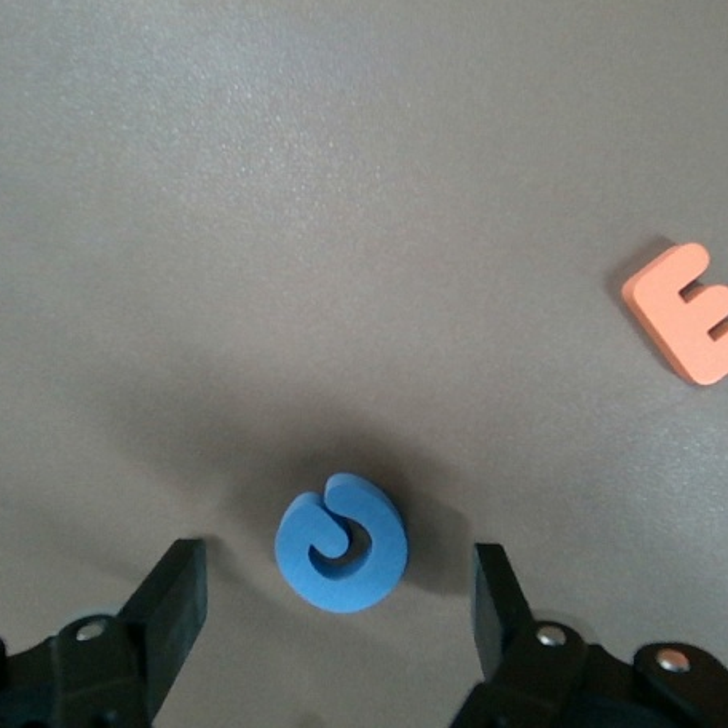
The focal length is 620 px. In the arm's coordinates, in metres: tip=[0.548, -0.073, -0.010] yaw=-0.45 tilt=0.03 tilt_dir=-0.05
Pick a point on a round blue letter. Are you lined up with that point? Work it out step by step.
Round blue letter: at (340, 545)
Spot straight below the gripper: (338, 585)
Gap right in the image ≈ 0.002 m
Gap up in the image ≈ 0.017 m
Image right, in the arm's axes = (cos(yaw), sin(yaw)) = (cos(-0.45), sin(-0.45)) = (0.900, -0.435)
Image up, in the arm's axes = (-sin(yaw), cos(yaw)) = (0.435, 0.900)
Move = gap right · image right + gap up · image up = 0.002 · (0.900, -0.435) + 0.017 · (0.435, 0.900) = (0.009, 0.014) m
Target = tip + move = (0.548, -0.073) + (0.009, 0.014) = (0.557, -0.059) m
Distance to move = √(0.009² + 0.014²) = 0.017 m
Lined up (within 0.02 m)? 0.017 < 0.02, so yes
